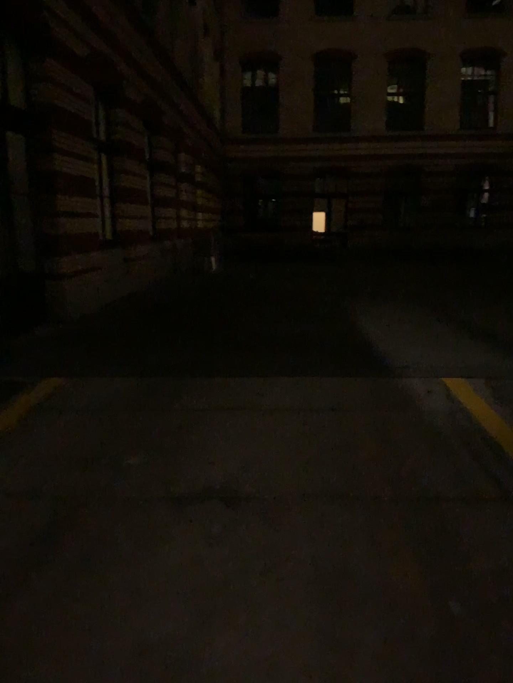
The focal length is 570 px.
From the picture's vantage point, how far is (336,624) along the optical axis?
201cm

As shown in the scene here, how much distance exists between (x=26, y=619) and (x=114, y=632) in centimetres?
34

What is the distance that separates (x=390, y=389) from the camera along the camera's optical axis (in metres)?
4.34

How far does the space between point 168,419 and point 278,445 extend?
0.83 m

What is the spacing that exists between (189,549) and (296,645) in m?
0.67

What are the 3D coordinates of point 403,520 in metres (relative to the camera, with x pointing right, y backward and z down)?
(0.68, -2.63, 0.86)

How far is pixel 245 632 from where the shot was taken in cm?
198

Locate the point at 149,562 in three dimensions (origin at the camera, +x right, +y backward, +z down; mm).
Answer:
(-435, -2344, 944)

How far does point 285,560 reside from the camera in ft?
7.71

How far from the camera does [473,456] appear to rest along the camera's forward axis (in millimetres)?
3252

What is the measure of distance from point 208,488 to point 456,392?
2.17 metres

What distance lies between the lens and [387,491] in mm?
2889

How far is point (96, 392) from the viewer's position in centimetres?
433

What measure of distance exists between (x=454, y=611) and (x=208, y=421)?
2.03 m

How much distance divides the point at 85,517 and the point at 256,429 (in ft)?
4.20

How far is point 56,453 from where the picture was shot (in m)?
3.33

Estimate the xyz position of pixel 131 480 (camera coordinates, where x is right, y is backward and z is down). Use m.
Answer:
(-0.66, -3.02, 0.78)

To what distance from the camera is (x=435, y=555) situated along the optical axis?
2.38 metres
